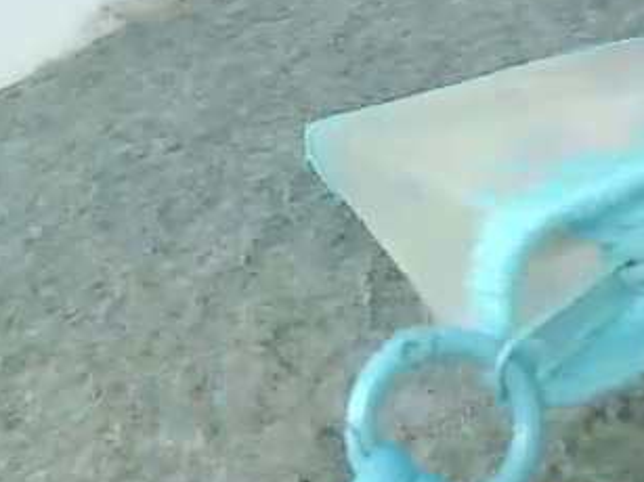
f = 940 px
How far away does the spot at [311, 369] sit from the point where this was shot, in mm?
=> 272 millimetres
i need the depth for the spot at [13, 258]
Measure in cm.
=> 36.0 centimetres
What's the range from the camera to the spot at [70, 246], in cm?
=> 35.4 centimetres
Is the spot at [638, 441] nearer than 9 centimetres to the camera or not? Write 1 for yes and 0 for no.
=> 0
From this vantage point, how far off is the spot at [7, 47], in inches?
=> 17.6 inches
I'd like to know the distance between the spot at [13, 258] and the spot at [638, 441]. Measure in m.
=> 0.239 metres
